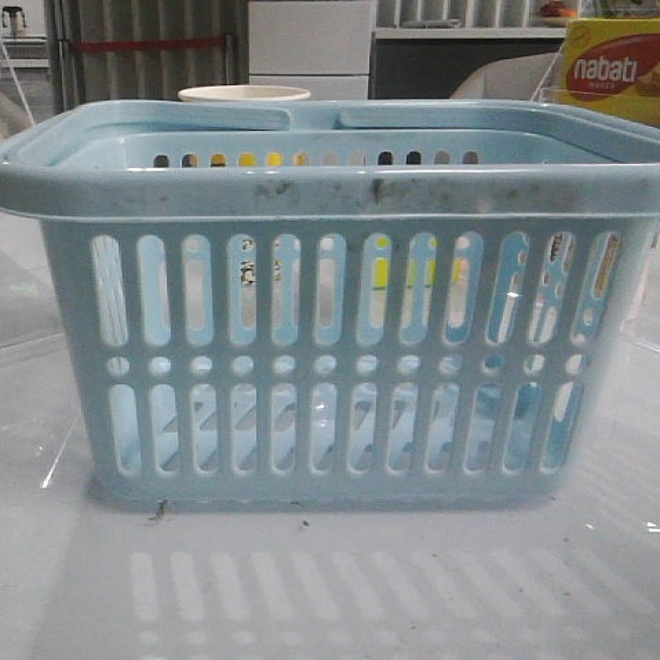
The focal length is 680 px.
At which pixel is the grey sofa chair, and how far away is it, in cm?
(521, 76), 162.6 cm
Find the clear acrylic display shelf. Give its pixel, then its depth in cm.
(656, 87), 58.3 cm
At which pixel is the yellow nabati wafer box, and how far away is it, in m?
(648, 66), 0.586 m
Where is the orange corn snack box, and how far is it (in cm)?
(604, 273), 29.4 cm
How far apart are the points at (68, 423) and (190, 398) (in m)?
0.149
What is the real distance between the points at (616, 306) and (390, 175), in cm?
13.2
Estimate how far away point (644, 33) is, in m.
0.583
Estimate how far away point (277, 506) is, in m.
0.359
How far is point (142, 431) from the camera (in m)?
0.327
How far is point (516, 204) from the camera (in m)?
0.258
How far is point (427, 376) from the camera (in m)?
0.313
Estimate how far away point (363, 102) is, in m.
0.457
